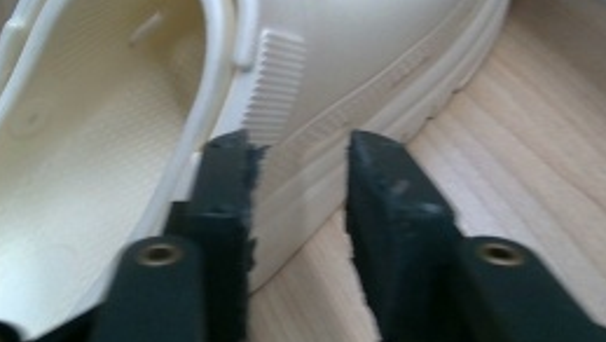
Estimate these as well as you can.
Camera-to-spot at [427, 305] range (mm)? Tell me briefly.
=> The spot at [427, 305] sits about 78 millimetres away.
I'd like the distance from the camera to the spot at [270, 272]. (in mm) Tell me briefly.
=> That's 170 millimetres.
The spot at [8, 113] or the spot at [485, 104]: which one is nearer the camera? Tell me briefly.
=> That would be the spot at [8, 113].
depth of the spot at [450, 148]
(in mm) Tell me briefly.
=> Roughly 186 millimetres.
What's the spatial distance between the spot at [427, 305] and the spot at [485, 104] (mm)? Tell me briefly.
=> I get 131 millimetres.
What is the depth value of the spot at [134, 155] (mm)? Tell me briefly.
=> It's about 176 millimetres away.
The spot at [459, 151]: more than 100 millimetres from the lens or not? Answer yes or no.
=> Yes
